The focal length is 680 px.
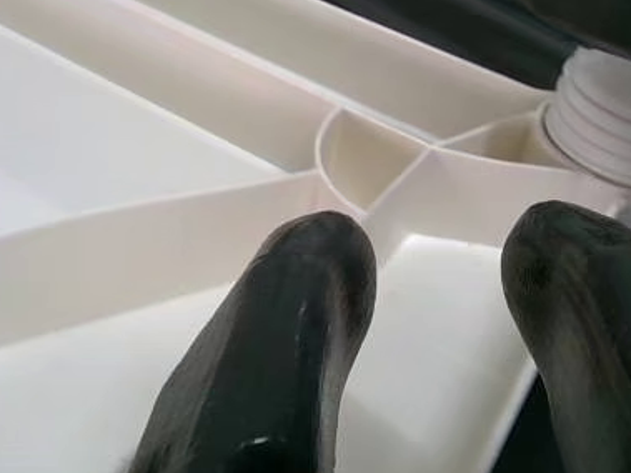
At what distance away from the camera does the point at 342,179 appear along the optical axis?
18.1 centimetres

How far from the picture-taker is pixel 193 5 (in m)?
0.244

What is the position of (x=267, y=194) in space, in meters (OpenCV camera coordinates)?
(-0.011, -0.010, 0.162)

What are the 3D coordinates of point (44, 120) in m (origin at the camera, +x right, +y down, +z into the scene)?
(-0.078, -0.034, 0.202)

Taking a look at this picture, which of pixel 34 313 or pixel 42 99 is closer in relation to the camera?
pixel 34 313

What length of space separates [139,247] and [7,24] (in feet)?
0.432

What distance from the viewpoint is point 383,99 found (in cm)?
22.5

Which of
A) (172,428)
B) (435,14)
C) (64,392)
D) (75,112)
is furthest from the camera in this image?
(435,14)

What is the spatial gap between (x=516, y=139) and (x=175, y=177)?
97 mm

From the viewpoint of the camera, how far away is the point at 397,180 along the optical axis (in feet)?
0.531

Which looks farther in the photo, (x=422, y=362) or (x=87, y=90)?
(x=87, y=90)

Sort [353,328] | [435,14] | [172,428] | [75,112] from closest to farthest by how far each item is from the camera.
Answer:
[172,428], [353,328], [75,112], [435,14]

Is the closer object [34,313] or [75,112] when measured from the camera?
[34,313]

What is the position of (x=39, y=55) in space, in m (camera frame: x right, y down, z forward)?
(-0.091, -0.060, 0.228)

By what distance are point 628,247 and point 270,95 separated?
0.465 feet

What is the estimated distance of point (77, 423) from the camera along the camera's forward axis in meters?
0.131

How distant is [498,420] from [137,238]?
0.283 ft

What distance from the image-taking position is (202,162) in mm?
196

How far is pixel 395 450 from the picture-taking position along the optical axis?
0.132 m

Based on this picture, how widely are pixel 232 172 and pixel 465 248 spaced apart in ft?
0.228

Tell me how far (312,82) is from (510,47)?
0.353ft

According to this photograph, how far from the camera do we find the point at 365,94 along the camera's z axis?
0.748 ft

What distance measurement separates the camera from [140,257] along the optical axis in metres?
0.152
